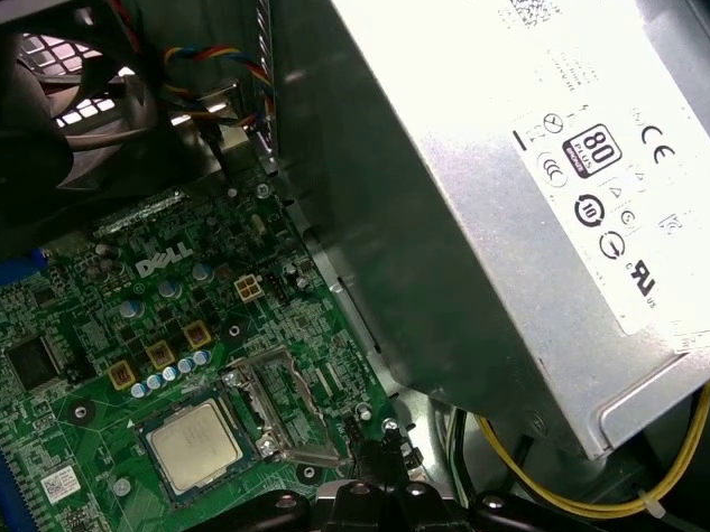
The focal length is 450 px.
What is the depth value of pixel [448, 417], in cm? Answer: 23 centimetres
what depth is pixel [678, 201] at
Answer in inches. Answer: 4 inches
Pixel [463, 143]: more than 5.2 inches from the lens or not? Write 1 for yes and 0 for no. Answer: 0
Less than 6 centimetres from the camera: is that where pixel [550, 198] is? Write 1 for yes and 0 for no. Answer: 0
